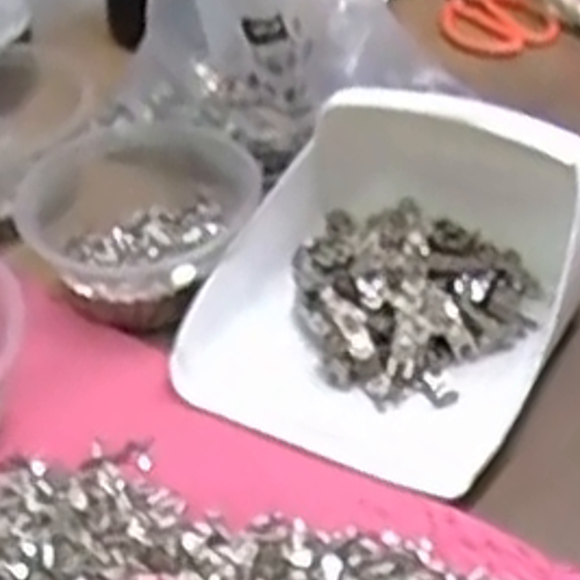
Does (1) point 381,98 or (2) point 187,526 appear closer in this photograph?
(2) point 187,526

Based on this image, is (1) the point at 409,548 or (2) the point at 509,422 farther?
(2) the point at 509,422

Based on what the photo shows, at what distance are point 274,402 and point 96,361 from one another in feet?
0.28

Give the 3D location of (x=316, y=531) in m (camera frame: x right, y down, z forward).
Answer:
(0.010, 0.092, 0.516)

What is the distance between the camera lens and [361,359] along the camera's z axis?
0.58 meters

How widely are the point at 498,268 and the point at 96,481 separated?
21.0 centimetres

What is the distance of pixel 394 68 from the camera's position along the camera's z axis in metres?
0.75

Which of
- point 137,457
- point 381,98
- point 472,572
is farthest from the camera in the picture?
point 381,98

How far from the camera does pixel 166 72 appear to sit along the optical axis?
2.407ft

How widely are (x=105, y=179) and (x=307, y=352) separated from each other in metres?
0.19

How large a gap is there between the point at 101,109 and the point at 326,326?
0.702 feet

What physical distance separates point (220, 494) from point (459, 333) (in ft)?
0.43

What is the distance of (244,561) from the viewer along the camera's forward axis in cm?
50.6

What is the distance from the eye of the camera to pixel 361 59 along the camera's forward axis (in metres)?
0.74

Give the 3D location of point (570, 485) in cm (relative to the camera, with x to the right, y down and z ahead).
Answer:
(11.7, 8.1, 55.9)

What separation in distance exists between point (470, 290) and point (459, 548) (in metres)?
0.14

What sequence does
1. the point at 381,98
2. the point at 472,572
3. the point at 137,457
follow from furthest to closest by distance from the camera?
the point at 381,98
the point at 137,457
the point at 472,572

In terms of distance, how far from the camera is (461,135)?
1.965ft

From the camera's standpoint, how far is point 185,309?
23.69 inches

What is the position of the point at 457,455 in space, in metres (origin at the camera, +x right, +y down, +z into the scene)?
(0.068, 0.067, 0.546)

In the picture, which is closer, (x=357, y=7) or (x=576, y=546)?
(x=576, y=546)

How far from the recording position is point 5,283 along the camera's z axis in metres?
0.55

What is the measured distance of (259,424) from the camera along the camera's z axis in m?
0.56
